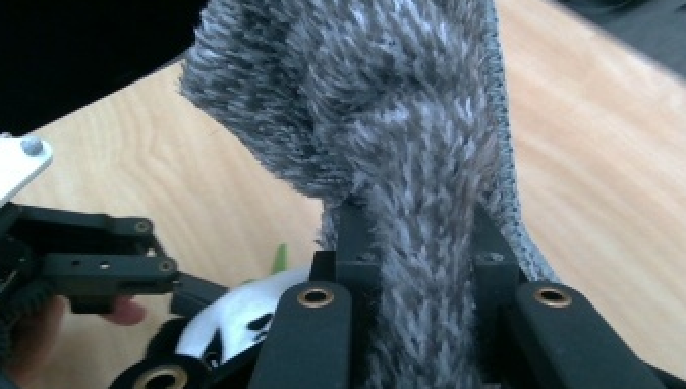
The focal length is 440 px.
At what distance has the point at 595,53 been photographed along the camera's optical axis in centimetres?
33.5

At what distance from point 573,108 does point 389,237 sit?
28.7 cm

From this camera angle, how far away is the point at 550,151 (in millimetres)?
292

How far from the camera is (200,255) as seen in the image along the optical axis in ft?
0.966

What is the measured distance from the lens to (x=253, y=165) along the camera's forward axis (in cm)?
33.0

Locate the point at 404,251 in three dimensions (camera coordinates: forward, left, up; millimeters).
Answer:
(77, -11, -10)

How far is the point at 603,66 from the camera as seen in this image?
0.327m

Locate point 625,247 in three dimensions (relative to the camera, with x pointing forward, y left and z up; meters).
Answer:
(0.247, -0.165, -0.031)

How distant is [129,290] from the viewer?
0.192 meters

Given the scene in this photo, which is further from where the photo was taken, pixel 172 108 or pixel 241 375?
pixel 172 108

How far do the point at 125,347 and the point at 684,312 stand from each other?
1.036 feet

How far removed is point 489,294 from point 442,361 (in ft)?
0.046

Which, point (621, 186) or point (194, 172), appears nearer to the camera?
point (621, 186)

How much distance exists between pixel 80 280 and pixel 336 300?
15.3 centimetres

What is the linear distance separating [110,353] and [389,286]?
0.827ft

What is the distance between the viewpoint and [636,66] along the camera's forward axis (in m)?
0.321

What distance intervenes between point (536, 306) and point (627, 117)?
0.294m

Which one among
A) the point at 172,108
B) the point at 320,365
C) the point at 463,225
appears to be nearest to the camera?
the point at 320,365

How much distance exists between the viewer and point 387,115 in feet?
0.263

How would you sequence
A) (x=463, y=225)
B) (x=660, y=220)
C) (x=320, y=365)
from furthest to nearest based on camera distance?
1. (x=660, y=220)
2. (x=463, y=225)
3. (x=320, y=365)

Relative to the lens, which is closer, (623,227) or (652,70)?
(623,227)

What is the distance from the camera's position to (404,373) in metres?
0.072

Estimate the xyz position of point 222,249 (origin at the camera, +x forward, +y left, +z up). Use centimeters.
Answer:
(29.4, 7.8, -3.6)
